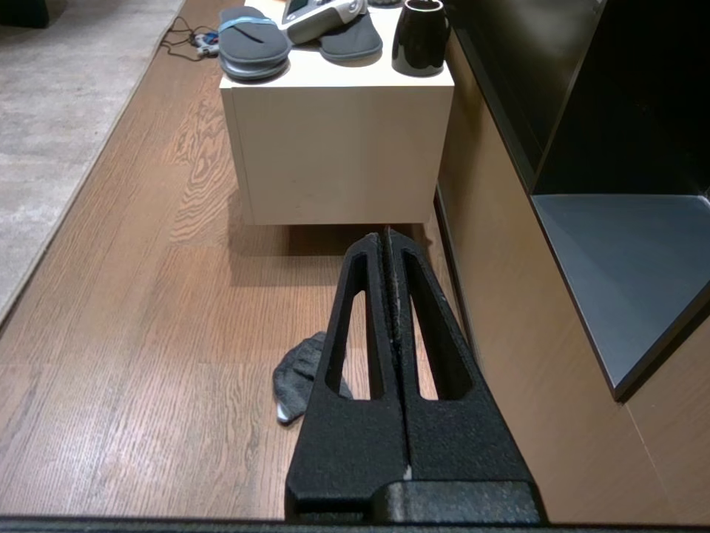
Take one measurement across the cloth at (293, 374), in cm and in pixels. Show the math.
Physical size ≈ 14.6 cm
Endpoints: (281, 423), (303, 340)
Size in the image = √((303 - 281)² + (423 - 340)²) = 86 px
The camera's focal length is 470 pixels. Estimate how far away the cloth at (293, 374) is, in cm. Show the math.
Depth = focal length · physical size / size in the image = 470 · 14.6 / 86 = 79.8 cm
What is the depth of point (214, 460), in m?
0.75
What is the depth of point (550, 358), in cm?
55.0
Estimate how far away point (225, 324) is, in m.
0.93
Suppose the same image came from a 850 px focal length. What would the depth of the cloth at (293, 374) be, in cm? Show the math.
Depth = focal length · physical size / size in the image = 850 · 14.6 / 86 = 144.3 cm
